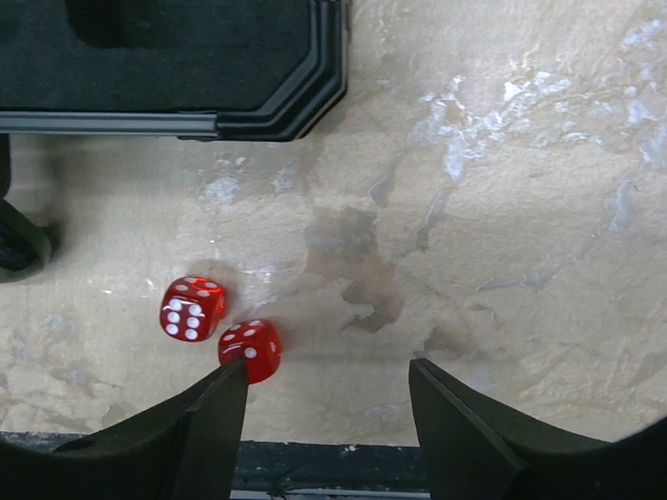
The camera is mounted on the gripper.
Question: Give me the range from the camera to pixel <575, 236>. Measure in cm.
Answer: About 15.0 cm from the camera.

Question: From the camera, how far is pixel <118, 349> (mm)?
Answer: That's 179 mm.

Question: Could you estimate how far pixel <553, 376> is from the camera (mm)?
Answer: Pixel <553, 376> sits about 166 mm away.

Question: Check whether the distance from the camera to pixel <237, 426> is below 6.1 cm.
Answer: No.

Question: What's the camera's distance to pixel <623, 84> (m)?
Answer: Approximately 0.135 m.

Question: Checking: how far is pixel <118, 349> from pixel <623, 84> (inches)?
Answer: I'd say 7.9 in.

